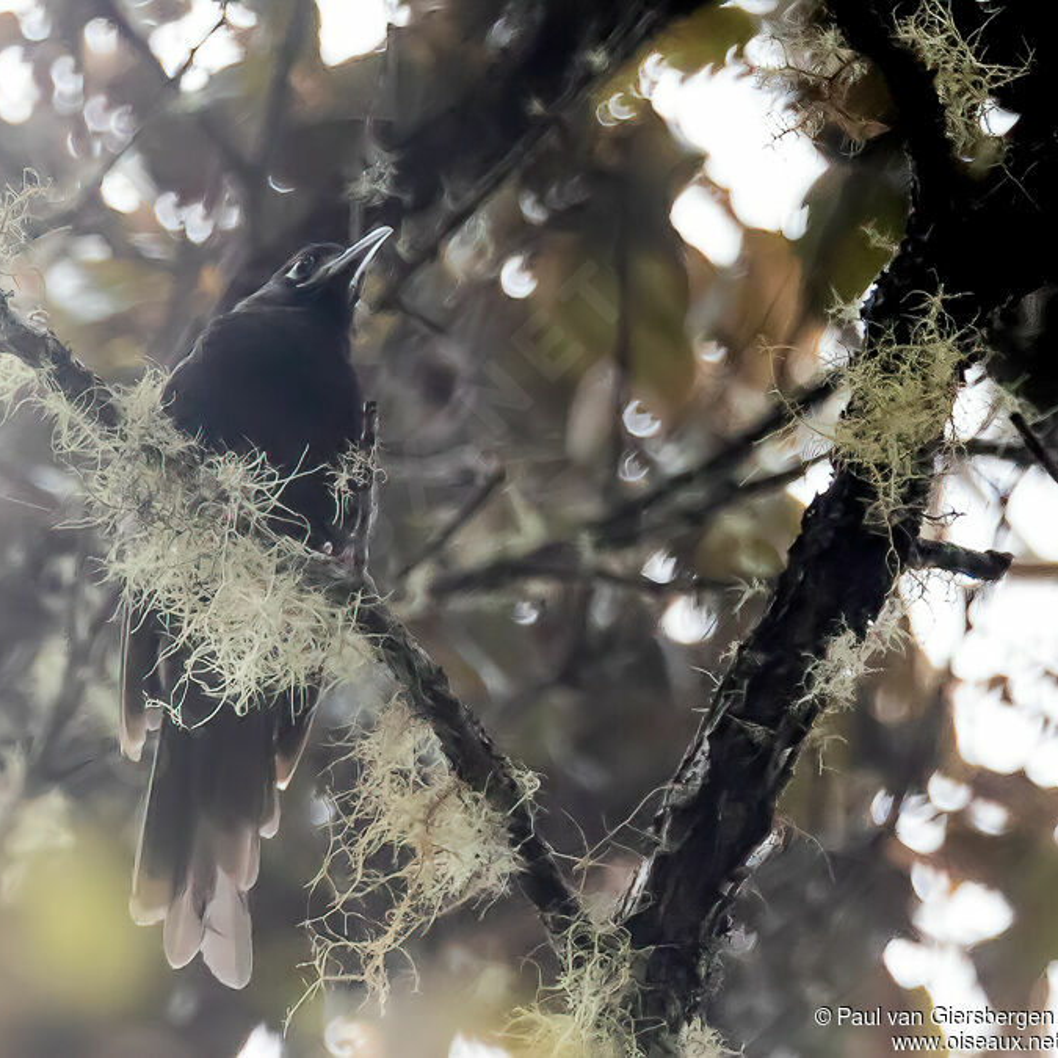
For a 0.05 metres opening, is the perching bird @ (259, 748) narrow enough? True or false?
false
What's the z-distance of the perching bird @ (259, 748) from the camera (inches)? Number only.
13.9
